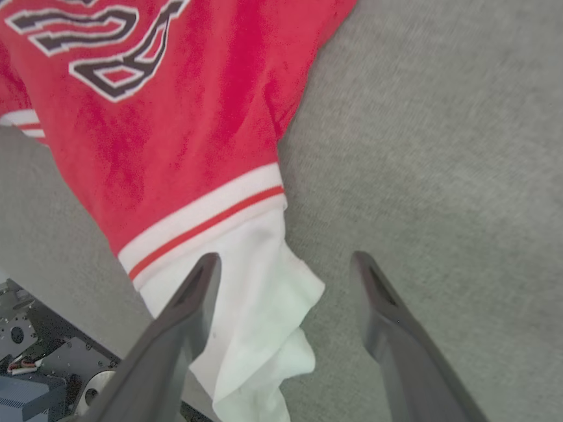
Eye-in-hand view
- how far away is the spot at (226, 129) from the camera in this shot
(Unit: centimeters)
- 13.6 centimeters
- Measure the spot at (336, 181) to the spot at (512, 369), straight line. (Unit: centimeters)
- 10.8 centimeters
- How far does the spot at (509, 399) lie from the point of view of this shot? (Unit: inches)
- 5.4 inches
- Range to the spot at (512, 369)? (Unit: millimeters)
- 135 millimeters
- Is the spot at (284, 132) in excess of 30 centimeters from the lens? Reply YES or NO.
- NO
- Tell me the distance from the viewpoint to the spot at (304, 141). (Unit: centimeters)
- 14.6 centimeters
